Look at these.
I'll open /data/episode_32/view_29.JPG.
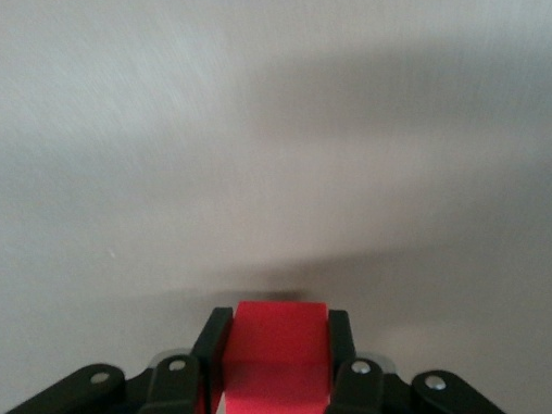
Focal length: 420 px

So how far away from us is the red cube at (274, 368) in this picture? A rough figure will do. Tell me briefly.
Approximately 14 cm.
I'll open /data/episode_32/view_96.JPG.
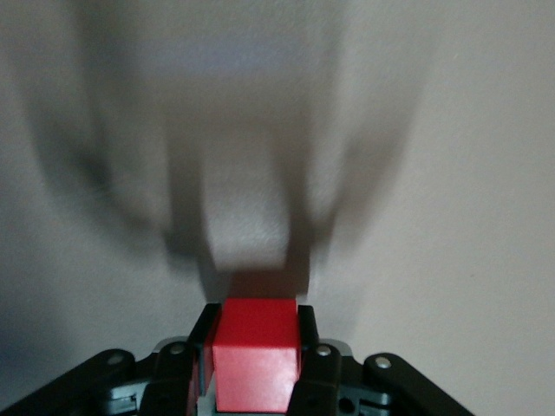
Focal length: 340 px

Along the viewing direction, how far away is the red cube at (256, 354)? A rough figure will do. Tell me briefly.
Around 13 cm.
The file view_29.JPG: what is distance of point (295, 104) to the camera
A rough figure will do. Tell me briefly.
Estimated at 17 cm.
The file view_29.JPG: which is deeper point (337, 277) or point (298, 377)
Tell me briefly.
Point (337, 277) sits farther back.
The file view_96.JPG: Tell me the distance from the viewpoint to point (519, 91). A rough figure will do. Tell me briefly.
Somewhere near 12 cm.
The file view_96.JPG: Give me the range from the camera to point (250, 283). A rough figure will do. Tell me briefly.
Point (250, 283) sits about 17 cm away.
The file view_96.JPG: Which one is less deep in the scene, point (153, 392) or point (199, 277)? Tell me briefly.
point (153, 392)
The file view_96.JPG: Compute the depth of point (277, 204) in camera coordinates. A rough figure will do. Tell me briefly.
Maybe 14 cm.
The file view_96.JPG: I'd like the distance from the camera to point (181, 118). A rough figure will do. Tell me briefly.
Roughly 13 cm from the viewpoint.
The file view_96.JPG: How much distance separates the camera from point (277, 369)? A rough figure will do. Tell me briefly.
I'd estimate 14 cm.
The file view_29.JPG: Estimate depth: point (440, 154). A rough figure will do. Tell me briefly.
Approximately 17 cm.
